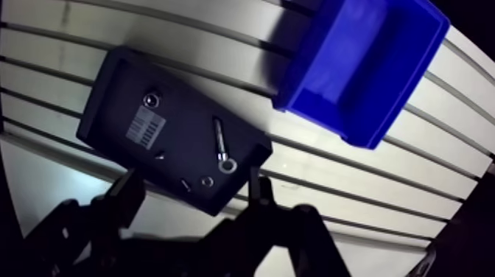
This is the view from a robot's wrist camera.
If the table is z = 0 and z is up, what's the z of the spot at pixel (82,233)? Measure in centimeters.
It's 21.5 cm up.
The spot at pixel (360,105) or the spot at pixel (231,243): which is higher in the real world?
It's the spot at pixel (231,243).
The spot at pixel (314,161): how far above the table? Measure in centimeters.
Its height is 0.0 cm.
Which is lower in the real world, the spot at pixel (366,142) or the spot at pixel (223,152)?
The spot at pixel (223,152) is lower.
